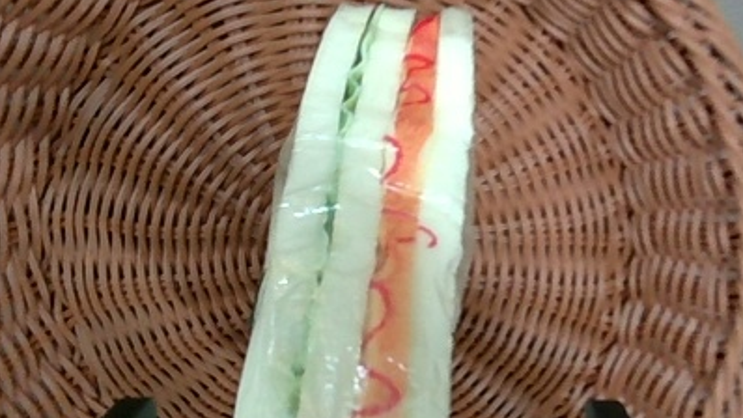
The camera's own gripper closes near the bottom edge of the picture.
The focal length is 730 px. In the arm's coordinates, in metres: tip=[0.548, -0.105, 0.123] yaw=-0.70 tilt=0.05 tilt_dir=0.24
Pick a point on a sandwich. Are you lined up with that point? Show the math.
Sandwich: pixel (361, 271)
Spot straight below the gripper: (377, 411)
Error right in the image ≈ -0.003 m
Error up in the image ≈ 0.027 m
Image right, in the arm's axes = (cos(yaw), sin(yaw)) = (cos(-0.70), sin(-0.70)) = (0.765, -0.644)
Image up, in the arm's axes = (-sin(yaw), cos(yaw)) = (0.644, 0.765)
Move = error right × image right + error up × image up = -0.003 × (0.765, -0.644) + 0.027 × (0.644, 0.765) = (0.015, 0.023) m
Goal = tip + move = (0.548, -0.105) + (0.015, 0.023) = (0.563, -0.082) m
Distance to move = √(0.015² + 0.023²) = 0.027 m
Lined up (within 0.02 m)? 0.027 ≥ 0.02, so no
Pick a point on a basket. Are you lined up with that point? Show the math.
Basket: pixel (51, 170)
Spot straight below the gripper: (377, 411)
Error right in the image ≈ -0.123 m
Error up in the image ≈ 0.044 m
Image right, in the arm's axes = (cos(yaw), sin(yaw)) = (cos(-0.70), sin(-0.70)) = (0.765, -0.644)
Image up, in the arm's axes = (-sin(yaw), cos(yaw)) = (0.644, 0.765)
Move = error right × image right + error up × image up = -0.123 × (0.765, -0.644) + 0.044 × (0.644, 0.765) = (-0.066, 0.113) m
Goal = tip + move = (0.548, -0.105) + (-0.066, 0.113) = (0.482, 0.008) m
Distance to move = √((-0.066)² + 0.113²) = 0.131 m
Lined up (within 0.02 m)? 0.131 ≥ 0.02, so no
